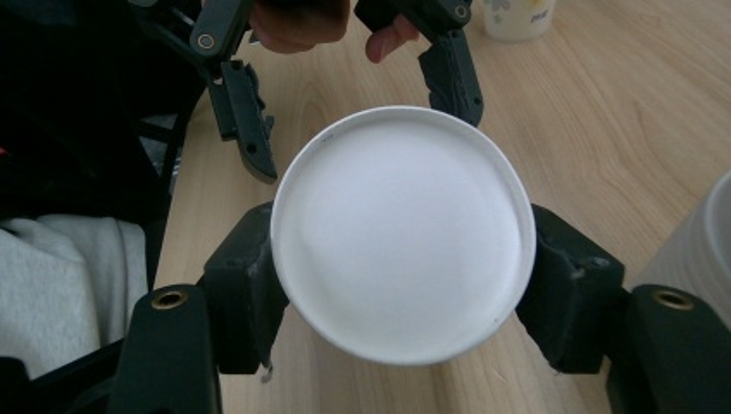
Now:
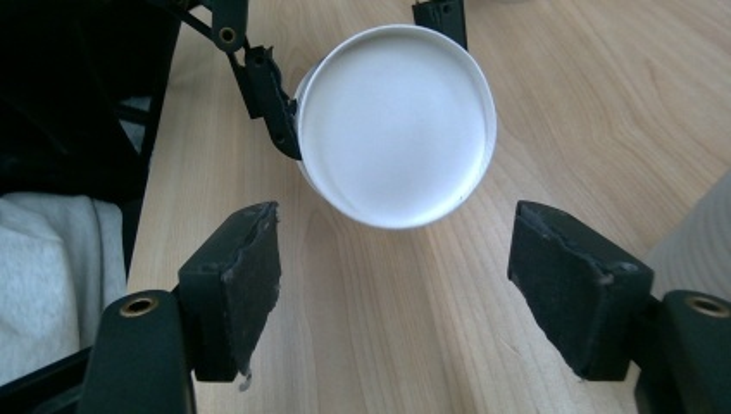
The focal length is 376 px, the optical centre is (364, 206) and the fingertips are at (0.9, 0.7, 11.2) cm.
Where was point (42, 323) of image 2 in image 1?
[61, 346]
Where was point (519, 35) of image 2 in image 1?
[517, 74]
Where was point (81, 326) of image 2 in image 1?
[104, 343]
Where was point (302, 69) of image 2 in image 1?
[314, 105]
